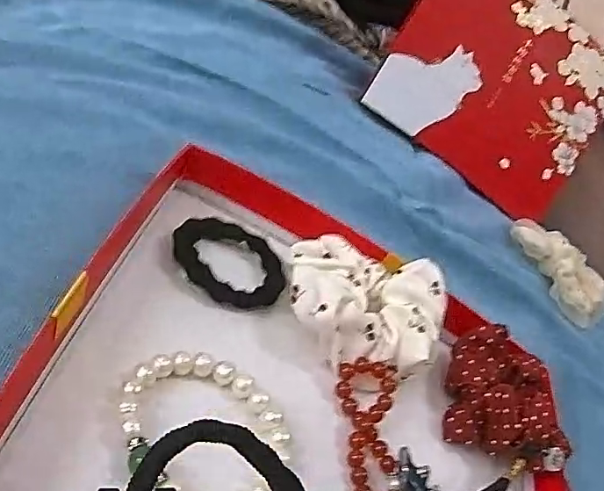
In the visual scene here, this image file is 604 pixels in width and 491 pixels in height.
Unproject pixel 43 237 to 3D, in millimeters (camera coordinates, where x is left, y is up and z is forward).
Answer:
(111, 6, 215)

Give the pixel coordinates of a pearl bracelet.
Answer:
[187,366]

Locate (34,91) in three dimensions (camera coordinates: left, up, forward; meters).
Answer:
(0.153, 0.101, 0.291)

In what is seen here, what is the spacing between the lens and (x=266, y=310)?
25.1cm

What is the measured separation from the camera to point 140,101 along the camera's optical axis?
1.099 feet

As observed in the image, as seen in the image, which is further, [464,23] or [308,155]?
[464,23]

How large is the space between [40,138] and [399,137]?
37.1 cm

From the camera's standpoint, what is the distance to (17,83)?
0.29 m

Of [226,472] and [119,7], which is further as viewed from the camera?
[119,7]

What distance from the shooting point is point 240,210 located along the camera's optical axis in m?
0.29

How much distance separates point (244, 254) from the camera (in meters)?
0.27

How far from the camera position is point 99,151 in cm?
27.8

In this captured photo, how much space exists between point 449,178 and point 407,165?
0.216 feet

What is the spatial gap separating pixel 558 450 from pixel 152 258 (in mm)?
230

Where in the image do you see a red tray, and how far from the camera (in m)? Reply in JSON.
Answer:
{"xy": [2, 410], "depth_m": 0.134}

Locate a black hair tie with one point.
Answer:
(265, 470)

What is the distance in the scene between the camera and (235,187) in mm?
289

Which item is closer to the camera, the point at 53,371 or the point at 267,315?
the point at 53,371

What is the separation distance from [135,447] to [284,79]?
15.53 inches

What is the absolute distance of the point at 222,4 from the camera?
524 millimetres

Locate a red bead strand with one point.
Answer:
[365, 436]
